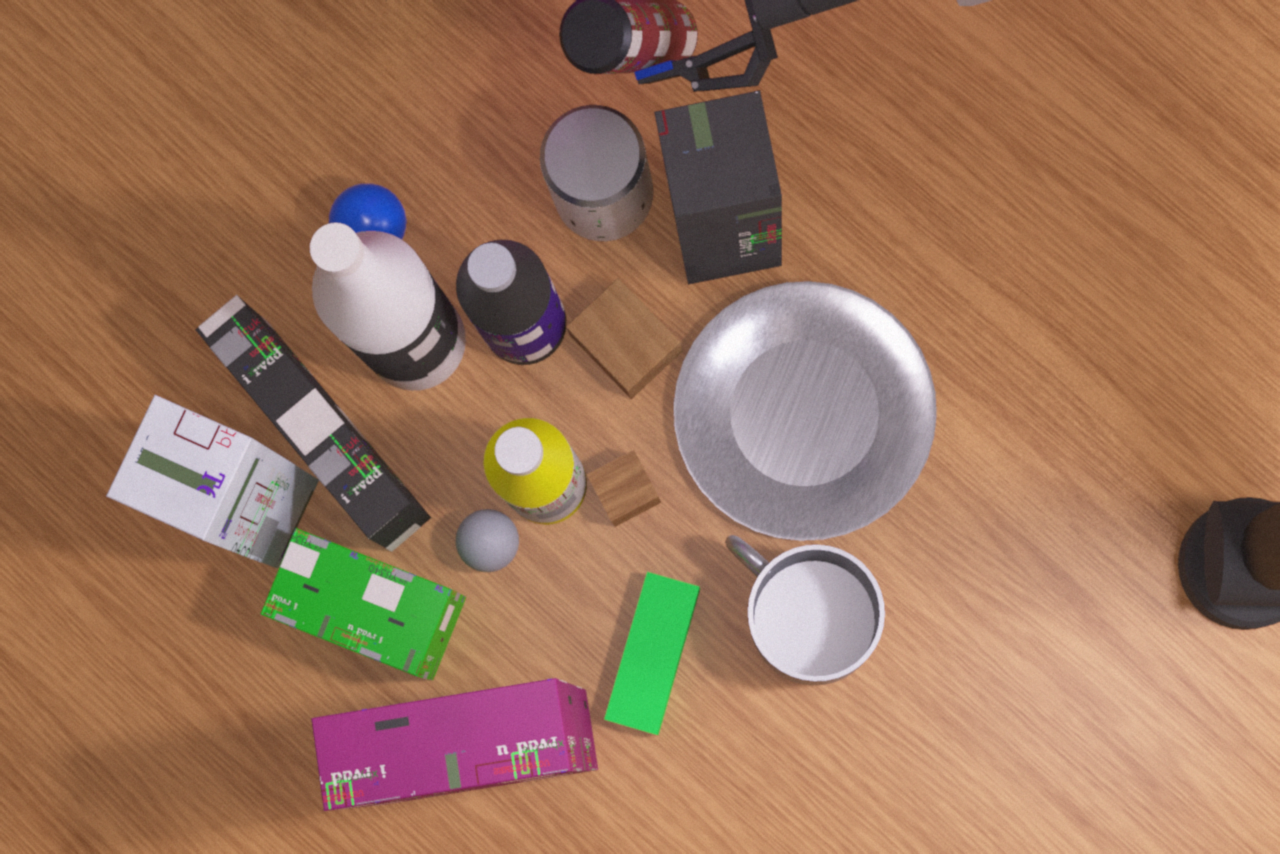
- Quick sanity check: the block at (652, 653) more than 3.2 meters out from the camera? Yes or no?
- No.
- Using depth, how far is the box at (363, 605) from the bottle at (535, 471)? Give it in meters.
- Estimated: 0.17 meters.
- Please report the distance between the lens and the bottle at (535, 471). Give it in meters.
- Roughly 1.47 meters from the viewpoint.
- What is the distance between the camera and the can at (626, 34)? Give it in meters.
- Its depth is about 1.48 meters.
